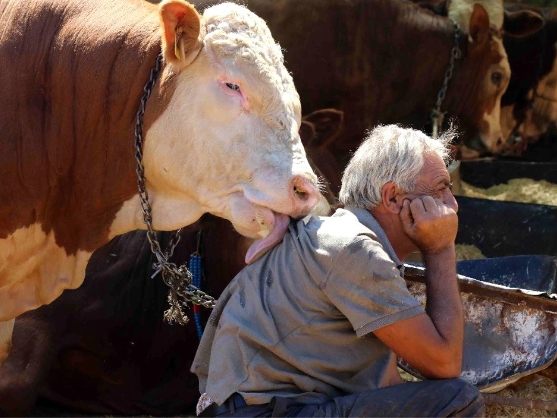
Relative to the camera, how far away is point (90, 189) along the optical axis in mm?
6698

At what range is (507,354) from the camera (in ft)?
22.3

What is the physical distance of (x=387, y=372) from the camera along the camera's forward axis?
18.2 feet

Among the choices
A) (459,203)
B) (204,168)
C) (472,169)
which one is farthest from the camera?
(472,169)

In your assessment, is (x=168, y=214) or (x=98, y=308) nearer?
(x=168, y=214)

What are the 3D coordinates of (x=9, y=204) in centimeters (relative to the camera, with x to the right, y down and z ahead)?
(-101, -2, 645)

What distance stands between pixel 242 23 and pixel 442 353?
5.85ft

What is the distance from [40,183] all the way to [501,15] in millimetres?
10479

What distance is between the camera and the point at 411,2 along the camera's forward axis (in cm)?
1583

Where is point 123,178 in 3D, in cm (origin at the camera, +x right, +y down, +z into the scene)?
(-60, -12, 660)

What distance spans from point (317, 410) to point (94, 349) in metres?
3.48

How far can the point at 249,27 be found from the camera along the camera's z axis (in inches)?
255

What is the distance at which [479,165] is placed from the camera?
590 inches

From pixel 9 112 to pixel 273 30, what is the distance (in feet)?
24.9

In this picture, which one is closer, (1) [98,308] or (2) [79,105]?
(2) [79,105]

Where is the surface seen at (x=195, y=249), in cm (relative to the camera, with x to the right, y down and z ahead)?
(-43, 21, 884)

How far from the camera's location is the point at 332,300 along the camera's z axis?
529 cm

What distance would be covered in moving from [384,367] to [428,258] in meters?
0.40

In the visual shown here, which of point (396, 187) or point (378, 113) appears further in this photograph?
point (378, 113)

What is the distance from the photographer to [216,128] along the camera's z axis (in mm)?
6246

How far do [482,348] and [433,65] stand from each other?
29.4 ft

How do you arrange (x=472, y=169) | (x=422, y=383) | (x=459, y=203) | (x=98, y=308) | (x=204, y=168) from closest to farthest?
(x=422, y=383), (x=204, y=168), (x=98, y=308), (x=459, y=203), (x=472, y=169)

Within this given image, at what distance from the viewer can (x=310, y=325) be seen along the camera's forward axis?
5.38 metres
